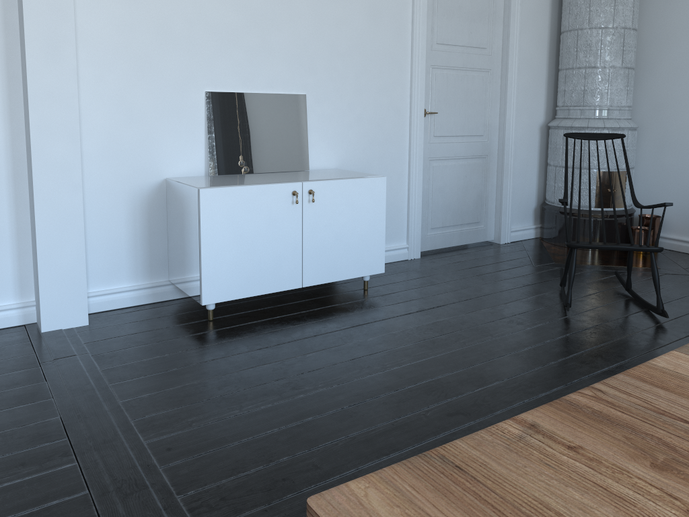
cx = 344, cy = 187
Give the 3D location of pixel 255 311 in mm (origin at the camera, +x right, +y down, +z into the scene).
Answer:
(-506, 700, 3362)

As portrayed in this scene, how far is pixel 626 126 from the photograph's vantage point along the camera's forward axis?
15.8 ft

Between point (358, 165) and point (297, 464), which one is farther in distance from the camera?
point (358, 165)

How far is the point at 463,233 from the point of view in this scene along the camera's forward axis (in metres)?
4.99

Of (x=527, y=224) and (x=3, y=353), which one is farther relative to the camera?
(x=527, y=224)

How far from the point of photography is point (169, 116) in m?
3.44

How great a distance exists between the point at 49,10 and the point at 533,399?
2.80 metres

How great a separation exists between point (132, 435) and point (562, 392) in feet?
5.46

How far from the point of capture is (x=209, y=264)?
10.1 feet

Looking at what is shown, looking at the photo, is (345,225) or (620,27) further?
(620,27)

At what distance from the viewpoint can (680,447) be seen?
74 centimetres

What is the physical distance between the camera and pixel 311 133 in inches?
157

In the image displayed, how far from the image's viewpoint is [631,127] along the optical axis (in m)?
4.86

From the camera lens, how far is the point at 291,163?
3874 millimetres

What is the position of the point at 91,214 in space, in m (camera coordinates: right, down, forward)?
(-1.39, 0.15, 3.26)

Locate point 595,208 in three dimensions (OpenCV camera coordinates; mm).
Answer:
(2079, 170, 4916)

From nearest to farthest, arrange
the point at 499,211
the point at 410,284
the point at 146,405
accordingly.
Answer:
the point at 146,405
the point at 410,284
the point at 499,211

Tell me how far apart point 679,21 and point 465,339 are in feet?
11.6

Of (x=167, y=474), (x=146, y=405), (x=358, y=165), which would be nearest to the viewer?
(x=167, y=474)

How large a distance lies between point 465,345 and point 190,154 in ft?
6.24

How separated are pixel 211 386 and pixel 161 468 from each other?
568 millimetres

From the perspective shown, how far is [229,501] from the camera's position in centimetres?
172

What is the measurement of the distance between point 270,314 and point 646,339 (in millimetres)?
1961
